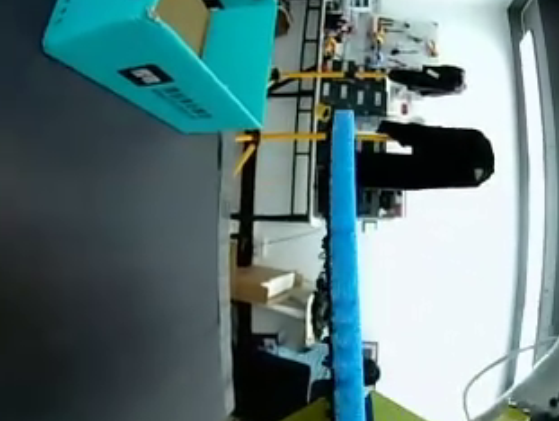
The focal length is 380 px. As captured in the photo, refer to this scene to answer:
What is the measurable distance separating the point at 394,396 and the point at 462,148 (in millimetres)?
2195

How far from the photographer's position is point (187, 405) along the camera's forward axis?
0.69 meters

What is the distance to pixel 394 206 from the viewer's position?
9.079 ft

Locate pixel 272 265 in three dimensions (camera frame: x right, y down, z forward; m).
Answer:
(-0.066, 0.469, 3.261)

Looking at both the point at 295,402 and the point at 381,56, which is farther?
the point at 381,56

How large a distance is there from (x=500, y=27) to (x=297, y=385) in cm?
368.3

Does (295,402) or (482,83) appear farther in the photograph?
(482,83)

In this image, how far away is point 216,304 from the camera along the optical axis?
2.909ft

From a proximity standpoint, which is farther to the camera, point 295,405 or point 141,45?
point 295,405

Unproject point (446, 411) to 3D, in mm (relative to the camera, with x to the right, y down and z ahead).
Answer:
(1423, 1778, 2781)

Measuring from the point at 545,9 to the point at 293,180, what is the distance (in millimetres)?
2924

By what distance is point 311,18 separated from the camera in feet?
11.05

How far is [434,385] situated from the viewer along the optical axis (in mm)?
2830

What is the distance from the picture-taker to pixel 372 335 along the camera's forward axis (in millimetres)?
2971

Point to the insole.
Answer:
(347, 276)

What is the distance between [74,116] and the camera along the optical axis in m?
0.41

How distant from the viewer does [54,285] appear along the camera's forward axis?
38.3 cm

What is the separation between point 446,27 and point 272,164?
2.14 metres
